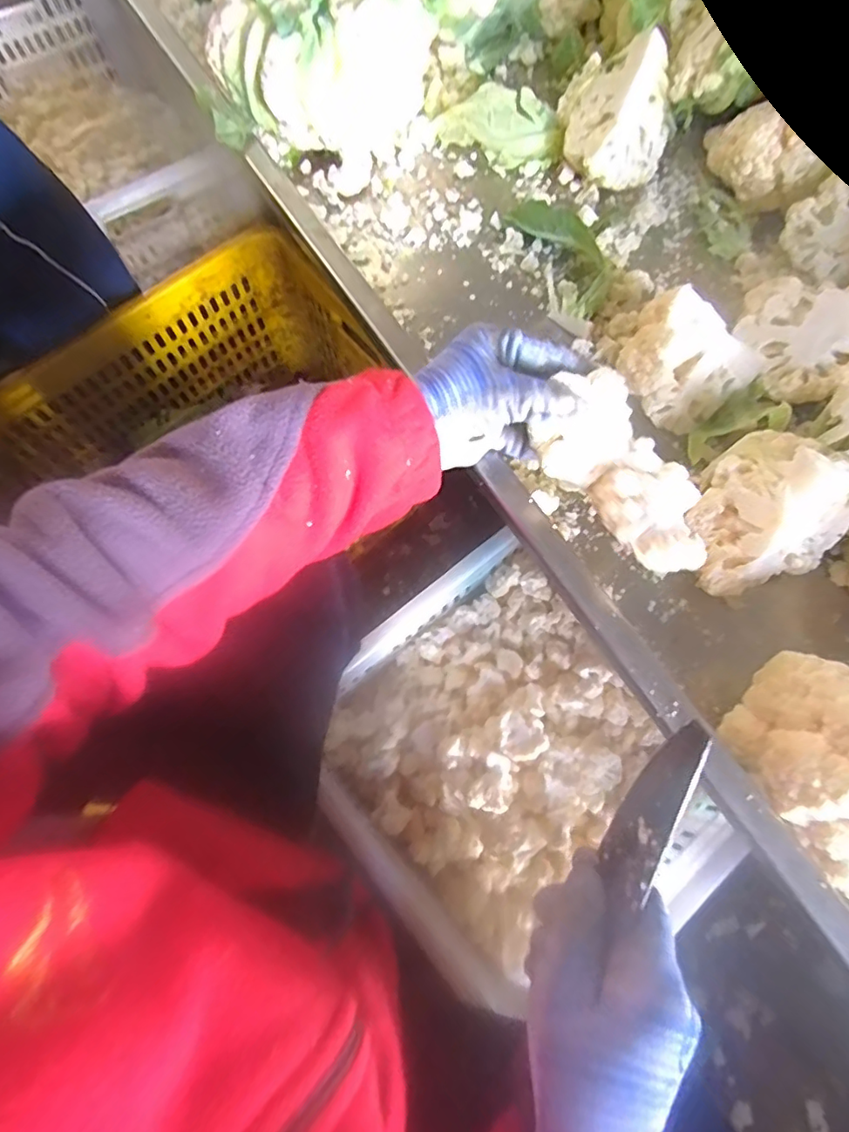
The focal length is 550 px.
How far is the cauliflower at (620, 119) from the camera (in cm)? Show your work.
Edges: (639, 33), (638, 188)
True span: about 13.7 cm
Span in pixels = sqrt((639 - 638)^2 + (188 - 33)^2) = 155 px
Depth = focal length * true span / span in pixels = 550 * 13.7 / 155 = 48.6 cm
